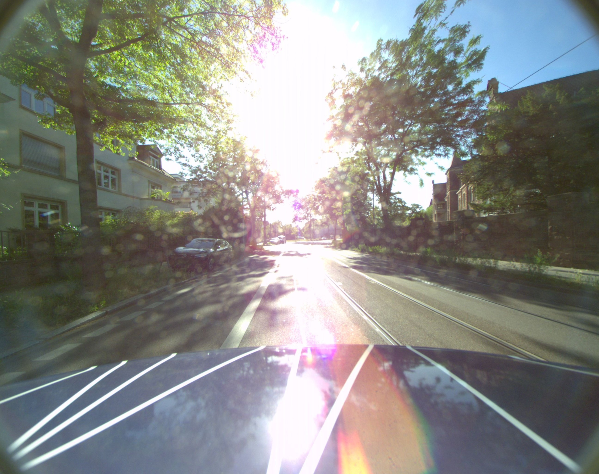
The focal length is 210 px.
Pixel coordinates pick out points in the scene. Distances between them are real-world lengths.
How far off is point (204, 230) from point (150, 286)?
2207 centimetres

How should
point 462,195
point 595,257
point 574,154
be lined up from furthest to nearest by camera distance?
point 462,195, point 574,154, point 595,257

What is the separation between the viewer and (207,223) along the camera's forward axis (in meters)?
26.9

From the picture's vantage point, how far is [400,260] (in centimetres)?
1300

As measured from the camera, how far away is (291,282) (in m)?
7.83

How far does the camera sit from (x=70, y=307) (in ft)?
15.5

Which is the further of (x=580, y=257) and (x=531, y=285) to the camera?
(x=580, y=257)

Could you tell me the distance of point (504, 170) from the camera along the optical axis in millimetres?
12920

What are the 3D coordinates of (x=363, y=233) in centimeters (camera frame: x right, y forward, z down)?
(907, 3055, -82)

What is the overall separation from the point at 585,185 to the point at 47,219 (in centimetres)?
3050

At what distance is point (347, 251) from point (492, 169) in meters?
12.8

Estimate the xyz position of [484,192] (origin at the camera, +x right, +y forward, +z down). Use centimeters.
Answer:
(1455, 1668, -367)

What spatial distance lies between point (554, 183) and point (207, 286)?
20229mm

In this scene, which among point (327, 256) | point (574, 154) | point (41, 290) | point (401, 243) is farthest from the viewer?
point (401, 243)

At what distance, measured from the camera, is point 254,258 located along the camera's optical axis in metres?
17.5

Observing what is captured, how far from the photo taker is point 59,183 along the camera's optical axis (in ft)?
39.7

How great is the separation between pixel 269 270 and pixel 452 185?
6269cm

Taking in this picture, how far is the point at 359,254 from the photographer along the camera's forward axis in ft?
61.3

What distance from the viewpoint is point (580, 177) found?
1143 cm

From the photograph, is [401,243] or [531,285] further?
[401,243]

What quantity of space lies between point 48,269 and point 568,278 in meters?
17.2

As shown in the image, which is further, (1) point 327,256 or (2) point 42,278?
(1) point 327,256

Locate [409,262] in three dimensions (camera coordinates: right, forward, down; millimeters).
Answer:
(6203, 12036, 1333)
